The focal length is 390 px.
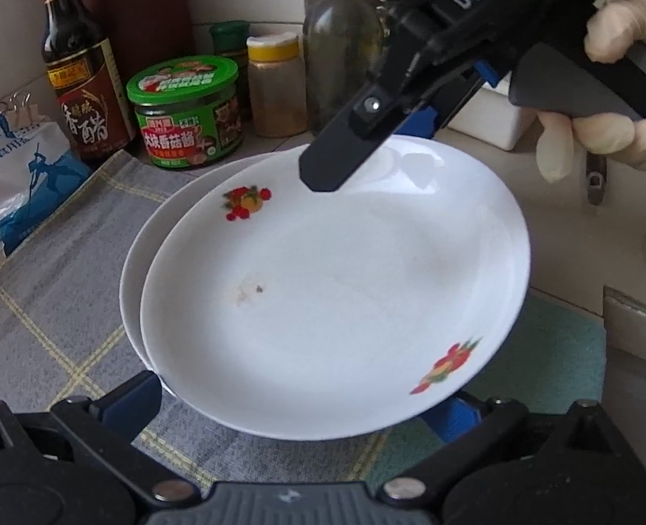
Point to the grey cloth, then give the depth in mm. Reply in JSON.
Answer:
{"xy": [28, 317], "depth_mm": 216}

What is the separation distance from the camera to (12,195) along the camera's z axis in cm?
25.6

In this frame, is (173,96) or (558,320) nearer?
(558,320)

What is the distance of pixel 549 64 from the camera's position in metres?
0.14

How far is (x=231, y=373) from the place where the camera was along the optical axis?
0.15 metres

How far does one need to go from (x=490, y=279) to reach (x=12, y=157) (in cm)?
37.1

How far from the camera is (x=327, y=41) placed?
0.29m

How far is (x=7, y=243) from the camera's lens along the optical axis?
0.26 metres

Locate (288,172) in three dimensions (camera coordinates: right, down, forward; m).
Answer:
(-0.018, -0.049, 0.210)

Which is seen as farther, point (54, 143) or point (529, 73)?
point (54, 143)

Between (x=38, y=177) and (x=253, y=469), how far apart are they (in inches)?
11.63

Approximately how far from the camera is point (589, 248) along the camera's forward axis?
0.26 meters

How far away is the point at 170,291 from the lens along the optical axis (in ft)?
0.56

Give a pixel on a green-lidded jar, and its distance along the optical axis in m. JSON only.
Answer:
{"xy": [187, 111], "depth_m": 0.297}

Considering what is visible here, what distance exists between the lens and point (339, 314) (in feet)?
0.57

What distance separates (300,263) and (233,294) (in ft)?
0.12

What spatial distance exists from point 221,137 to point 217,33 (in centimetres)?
11.6

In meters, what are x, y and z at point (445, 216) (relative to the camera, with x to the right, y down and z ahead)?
(0.057, -0.022, 0.177)

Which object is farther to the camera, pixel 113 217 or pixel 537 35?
pixel 113 217
